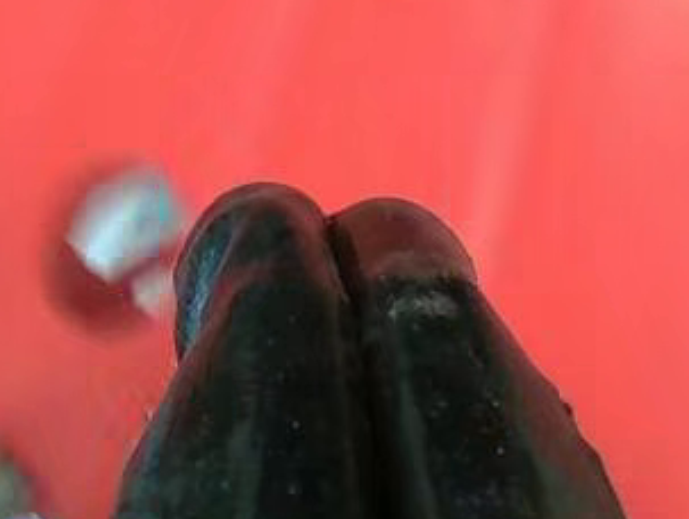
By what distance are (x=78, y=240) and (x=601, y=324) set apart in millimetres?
94

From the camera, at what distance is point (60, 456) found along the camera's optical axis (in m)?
0.15

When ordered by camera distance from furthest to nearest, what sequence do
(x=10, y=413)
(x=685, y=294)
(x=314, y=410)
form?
1. (x=10, y=413)
2. (x=685, y=294)
3. (x=314, y=410)

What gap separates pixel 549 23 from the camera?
15.5cm

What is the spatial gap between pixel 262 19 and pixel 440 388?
0.406 ft

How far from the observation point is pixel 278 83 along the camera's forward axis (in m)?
0.17

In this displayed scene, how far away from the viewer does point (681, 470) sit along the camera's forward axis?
0.13 m

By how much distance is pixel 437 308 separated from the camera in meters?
0.07

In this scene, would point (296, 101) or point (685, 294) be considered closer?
point (685, 294)

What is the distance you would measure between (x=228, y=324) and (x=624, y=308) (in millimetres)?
85

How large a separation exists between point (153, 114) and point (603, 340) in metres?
0.09

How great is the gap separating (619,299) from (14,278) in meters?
0.11

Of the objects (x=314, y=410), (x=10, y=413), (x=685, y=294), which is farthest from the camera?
(x=10, y=413)

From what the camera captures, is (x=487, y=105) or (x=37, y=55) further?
(x=37, y=55)

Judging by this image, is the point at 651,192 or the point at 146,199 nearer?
the point at 651,192

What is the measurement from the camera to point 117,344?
158 millimetres

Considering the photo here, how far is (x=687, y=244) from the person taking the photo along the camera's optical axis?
5.43 inches

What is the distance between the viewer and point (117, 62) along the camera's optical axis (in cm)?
17.7

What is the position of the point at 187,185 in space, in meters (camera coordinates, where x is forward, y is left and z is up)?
(0.164, 0.029, 0.014)

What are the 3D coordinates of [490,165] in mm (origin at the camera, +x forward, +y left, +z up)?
(150, -23, 16)

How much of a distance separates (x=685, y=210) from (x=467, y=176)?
34 mm

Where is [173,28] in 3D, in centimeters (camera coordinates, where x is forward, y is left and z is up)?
(17.6, 3.4, 4.6)

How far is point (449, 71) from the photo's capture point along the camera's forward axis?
0.514 feet
